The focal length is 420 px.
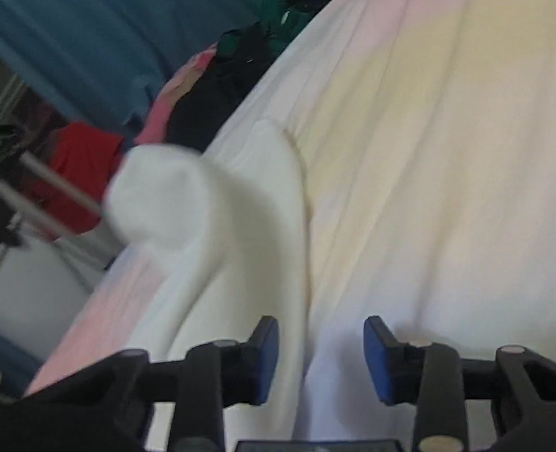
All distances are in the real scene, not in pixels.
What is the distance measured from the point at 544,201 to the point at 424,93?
0.144m

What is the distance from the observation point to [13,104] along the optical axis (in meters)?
1.540

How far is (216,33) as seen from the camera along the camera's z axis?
1.532 metres

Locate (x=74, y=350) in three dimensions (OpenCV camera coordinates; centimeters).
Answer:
(-29.7, 17.6, 54.2)

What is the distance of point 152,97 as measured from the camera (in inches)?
57.86

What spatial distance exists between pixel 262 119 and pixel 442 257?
0.308 meters

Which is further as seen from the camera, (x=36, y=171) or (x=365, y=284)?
(x=36, y=171)

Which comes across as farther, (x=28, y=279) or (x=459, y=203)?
(x=28, y=279)

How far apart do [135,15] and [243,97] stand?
29.88 inches

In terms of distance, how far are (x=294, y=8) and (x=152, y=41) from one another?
65.3cm

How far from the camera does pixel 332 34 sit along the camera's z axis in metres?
0.471

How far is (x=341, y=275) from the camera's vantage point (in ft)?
0.801

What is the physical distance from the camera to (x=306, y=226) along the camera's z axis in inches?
11.58

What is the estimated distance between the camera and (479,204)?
199mm

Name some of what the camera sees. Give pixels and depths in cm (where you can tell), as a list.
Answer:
- garment [222, 237]
- sheet [511, 130]: 20.7 cm

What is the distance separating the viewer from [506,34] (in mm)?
251

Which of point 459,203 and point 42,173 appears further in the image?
point 42,173

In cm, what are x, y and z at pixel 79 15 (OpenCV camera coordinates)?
(-76.4, -78.1, 131.8)
